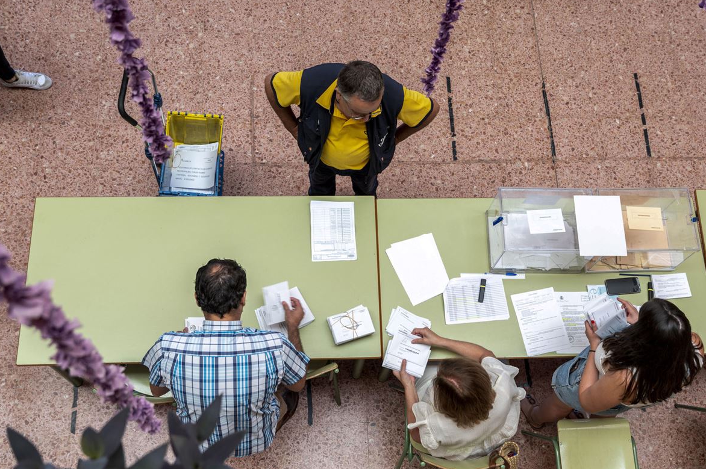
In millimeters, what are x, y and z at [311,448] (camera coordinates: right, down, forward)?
(-233, 1207, 2851)

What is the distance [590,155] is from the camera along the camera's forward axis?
3.56m

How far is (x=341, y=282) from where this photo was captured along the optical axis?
2.41m

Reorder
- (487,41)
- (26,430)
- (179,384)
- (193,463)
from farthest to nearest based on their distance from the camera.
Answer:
(487,41) > (26,430) > (179,384) > (193,463)

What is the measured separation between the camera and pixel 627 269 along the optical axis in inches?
99.8

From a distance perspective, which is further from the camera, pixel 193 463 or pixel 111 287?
pixel 111 287

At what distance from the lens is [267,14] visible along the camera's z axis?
367 centimetres

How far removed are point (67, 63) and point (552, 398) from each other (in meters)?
3.70

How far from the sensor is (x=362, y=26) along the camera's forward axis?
3.72m

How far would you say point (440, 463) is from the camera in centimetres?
213

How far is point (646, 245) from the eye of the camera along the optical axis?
2.37 meters

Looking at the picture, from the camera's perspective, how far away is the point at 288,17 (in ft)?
12.1

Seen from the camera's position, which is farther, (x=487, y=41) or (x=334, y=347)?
(x=487, y=41)

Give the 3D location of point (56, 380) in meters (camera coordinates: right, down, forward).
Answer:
(-1.67, 0.82, 2.85)

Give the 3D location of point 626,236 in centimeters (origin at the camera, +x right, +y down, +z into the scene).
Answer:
(128, 1, 236)

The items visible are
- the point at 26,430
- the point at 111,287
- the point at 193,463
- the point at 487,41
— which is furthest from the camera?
the point at 487,41

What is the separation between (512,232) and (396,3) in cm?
225

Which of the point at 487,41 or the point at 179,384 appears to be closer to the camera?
the point at 179,384

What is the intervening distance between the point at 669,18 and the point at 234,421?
13.9ft

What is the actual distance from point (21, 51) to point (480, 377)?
3.61 meters

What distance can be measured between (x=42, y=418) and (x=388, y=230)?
2163 mm

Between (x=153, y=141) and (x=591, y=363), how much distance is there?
2.06m

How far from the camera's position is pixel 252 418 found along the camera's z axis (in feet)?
6.92
